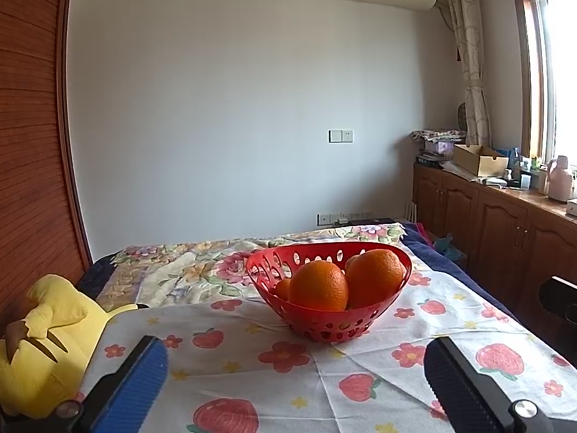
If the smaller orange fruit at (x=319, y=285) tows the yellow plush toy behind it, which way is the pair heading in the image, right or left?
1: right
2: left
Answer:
1
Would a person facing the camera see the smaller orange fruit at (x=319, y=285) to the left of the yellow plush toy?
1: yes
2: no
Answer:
1
